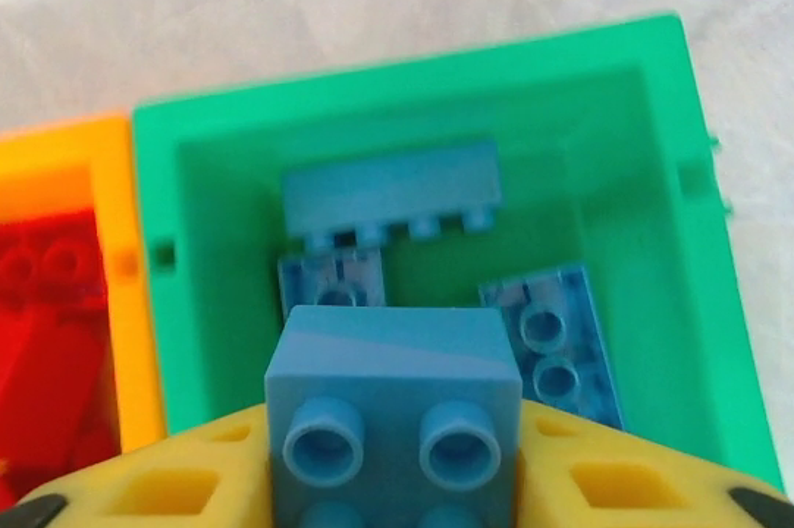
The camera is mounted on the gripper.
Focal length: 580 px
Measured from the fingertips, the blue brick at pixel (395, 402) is 3 cm away.
